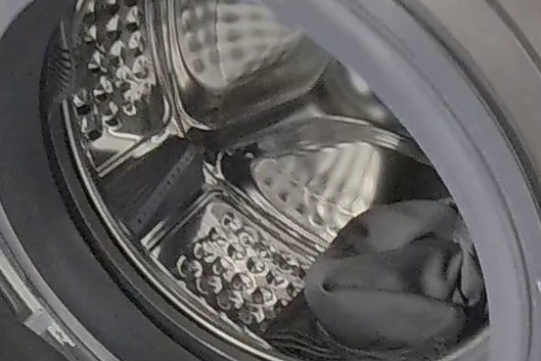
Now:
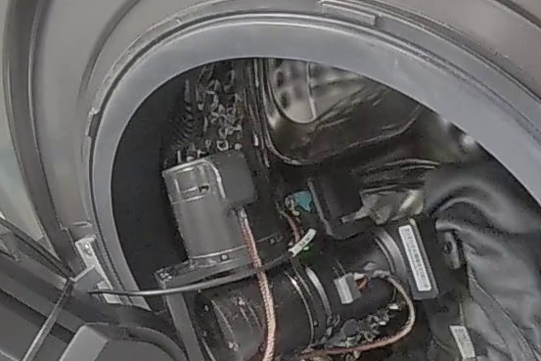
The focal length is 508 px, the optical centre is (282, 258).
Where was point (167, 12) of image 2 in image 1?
out of view
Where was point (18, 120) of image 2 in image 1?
out of view
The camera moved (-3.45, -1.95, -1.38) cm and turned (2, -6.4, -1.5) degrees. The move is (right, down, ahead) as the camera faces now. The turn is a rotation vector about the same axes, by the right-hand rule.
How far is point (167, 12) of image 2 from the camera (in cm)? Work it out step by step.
Match in image 1: out of view, so can't triangulate
Estimated depth ≈ 19.6 cm
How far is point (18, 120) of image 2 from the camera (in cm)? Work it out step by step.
Match in image 1: out of view, so can't triangulate
Estimated depth ≈ 30.0 cm
